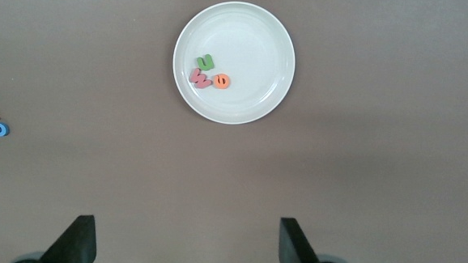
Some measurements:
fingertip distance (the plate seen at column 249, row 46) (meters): 0.401
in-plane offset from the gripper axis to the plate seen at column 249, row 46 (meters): 0.079 to the right and 0.124 up
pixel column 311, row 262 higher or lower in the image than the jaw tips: lower
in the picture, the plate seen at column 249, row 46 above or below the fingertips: above
